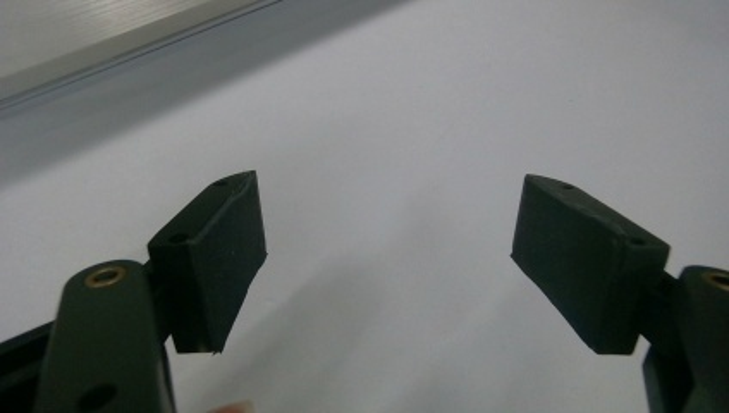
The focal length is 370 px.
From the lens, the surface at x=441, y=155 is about 177 mm away.
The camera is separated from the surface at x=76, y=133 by 165 mm.
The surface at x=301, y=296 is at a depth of 137 mm.
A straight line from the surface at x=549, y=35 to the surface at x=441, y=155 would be 131 mm long.
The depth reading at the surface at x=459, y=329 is 136 mm.
